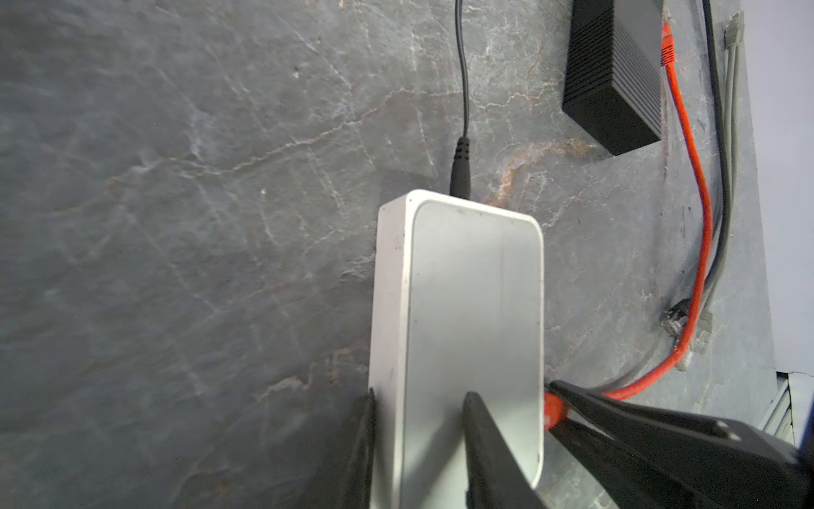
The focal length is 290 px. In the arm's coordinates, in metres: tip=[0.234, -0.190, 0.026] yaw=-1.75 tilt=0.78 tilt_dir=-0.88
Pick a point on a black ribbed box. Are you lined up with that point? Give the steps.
Black ribbed box: at (611, 98)
Spot straight below the gripper: (409, 416)
Error right in the picture: about 0.127 m
Error up in the picture: about 0.137 m
Picture right, in the arm's axes = (cos(yaw), sin(yaw)) = (cos(-1.75), sin(-1.75)) = (-0.178, -0.984)
Picture up, in the arm's axes = (-sin(yaw), cos(yaw)) = (0.984, -0.178)
Move = error right * picture right + error up * picture up = 0.127 * (-0.178, -0.984) + 0.137 * (0.984, -0.178) = (0.112, -0.149) m
New position = tip + move = (0.234, -0.190) + (0.112, -0.149) = (0.346, -0.339) m
Length of the move = sqrt(0.112^2 + (-0.149)^2) = 0.186 m
Lined up (within 0.02 m)? 0.186 >= 0.02, so no
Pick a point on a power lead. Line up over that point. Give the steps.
Power lead: at (676, 315)
Spot straight below the gripper: (409, 416)
Error right in the picture: about 0.274 m
Error up in the picture: about 0.012 m
Picture right, in the arm's axes = (cos(yaw), sin(yaw)) = (cos(-1.75), sin(-1.75)) = (-0.178, -0.984)
Picture up, in the arm's axes = (-sin(yaw), cos(yaw)) = (0.984, -0.178)
Move = error right * picture right + error up * picture up = 0.274 * (-0.178, -0.984) + 0.012 * (0.984, -0.178) = (-0.037, -0.272) m
New position = tip + move = (0.234, -0.190) + (-0.037, -0.272) = (0.197, -0.462) m
Length of the move = sqrt((-0.037)^2 + (-0.272)^2) = 0.275 m
Lined up before the move (within 0.02 m)? 0.275 >= 0.02, so no
